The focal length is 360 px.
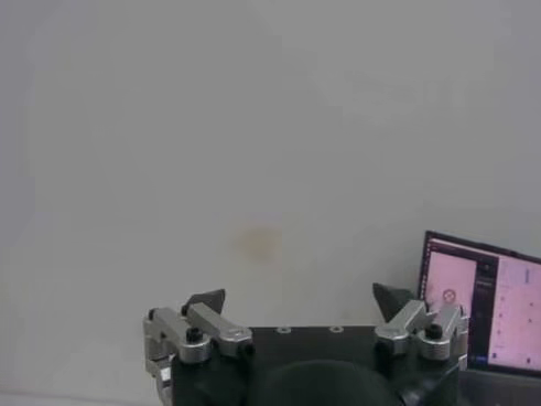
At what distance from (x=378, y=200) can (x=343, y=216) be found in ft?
0.291

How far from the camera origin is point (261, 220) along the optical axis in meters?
0.708

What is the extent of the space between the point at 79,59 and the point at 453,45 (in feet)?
2.549

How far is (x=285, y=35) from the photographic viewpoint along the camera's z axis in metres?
0.734

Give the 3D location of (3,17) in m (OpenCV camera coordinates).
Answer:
(-0.464, -0.323, 0.652)

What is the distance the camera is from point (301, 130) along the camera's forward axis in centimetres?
73.2

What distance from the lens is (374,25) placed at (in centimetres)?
77.2

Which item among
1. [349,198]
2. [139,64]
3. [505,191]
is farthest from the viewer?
[505,191]

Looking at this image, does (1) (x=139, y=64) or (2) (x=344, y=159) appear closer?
(1) (x=139, y=64)

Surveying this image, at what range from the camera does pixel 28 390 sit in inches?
24.25

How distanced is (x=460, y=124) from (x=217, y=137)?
548mm

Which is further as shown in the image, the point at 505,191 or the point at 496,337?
the point at 505,191

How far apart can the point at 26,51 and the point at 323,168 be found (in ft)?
1.881

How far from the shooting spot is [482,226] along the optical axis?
819 mm

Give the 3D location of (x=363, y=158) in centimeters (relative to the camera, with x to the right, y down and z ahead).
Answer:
(19.5, -9.4, 75.9)

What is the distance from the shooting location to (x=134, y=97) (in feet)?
2.209

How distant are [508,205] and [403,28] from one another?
1.564ft

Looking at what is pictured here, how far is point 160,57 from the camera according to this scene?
684 mm

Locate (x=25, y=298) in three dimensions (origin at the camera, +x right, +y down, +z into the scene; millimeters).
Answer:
(-414, 162, 624)

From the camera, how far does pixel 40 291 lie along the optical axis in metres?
0.628

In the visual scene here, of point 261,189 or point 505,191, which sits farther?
point 505,191

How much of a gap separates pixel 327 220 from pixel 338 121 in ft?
0.670

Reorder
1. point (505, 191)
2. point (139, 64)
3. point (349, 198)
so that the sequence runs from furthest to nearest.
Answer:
point (505, 191), point (349, 198), point (139, 64)
